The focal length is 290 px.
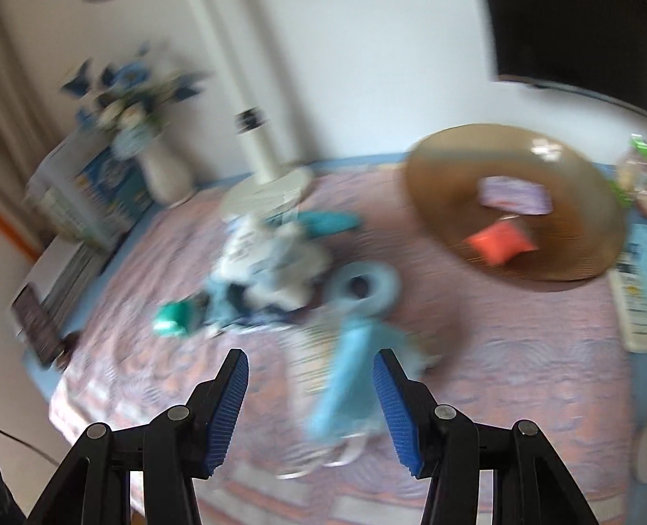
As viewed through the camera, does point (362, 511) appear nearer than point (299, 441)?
Yes

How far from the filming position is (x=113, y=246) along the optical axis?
1.932ft

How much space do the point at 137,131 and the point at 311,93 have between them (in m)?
0.334

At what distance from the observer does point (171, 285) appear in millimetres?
396

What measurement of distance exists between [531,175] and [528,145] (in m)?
0.042

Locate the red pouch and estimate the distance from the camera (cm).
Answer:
[499,242], 26.3 cm

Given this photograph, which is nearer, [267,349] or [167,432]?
[167,432]

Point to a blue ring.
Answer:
[364,285]

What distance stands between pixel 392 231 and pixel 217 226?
0.928 ft

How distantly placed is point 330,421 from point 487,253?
0.221 meters

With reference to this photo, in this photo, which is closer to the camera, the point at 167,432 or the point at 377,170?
the point at 167,432

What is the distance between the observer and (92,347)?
1.167ft

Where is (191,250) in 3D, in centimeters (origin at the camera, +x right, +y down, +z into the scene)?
(-21.2, -2.1, 43.9)

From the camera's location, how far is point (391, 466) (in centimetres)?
18.0

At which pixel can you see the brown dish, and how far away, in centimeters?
[447, 155], 34.4 centimeters

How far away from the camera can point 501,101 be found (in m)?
0.354

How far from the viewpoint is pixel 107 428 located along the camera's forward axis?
5.6 centimetres

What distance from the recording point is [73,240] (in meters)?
0.532

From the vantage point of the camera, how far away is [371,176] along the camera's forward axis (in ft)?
1.436

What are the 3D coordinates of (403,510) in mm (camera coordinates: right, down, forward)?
(63, 181, 152)
